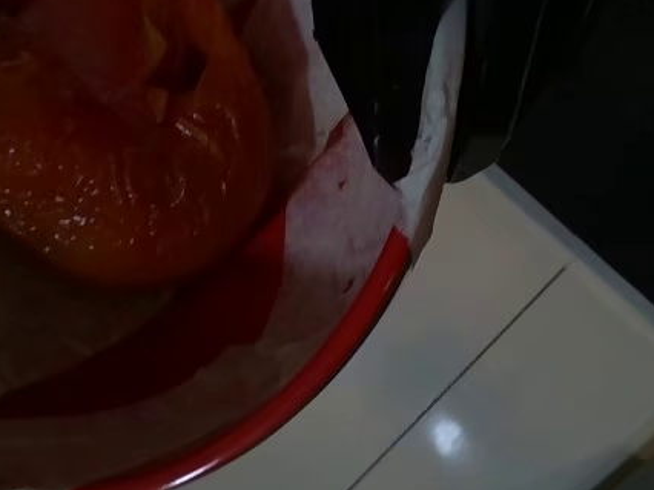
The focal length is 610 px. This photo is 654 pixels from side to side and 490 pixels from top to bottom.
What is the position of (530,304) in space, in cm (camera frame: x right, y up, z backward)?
(23.1, -6.8, -67.3)

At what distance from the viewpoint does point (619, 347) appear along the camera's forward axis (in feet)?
2.151

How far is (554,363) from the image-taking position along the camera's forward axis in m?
0.675

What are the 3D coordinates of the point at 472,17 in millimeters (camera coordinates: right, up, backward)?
(16, 24, -64)

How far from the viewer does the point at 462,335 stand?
2.286 feet

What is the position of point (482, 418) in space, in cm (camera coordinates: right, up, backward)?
(18.4, -20.5, -70.5)

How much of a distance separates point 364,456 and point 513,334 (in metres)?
0.239

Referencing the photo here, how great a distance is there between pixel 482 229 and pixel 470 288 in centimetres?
6.9

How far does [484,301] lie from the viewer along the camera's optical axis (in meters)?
0.685

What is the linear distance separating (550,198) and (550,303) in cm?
11.8

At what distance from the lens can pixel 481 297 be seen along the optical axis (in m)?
0.685

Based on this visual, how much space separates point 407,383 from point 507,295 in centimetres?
15.8

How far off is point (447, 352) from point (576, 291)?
0.162 m

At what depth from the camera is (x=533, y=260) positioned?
2.184 ft

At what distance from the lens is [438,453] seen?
0.724 meters

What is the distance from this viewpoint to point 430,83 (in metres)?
0.072

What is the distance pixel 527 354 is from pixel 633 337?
0.386 ft

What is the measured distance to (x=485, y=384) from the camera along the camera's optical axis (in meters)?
0.698
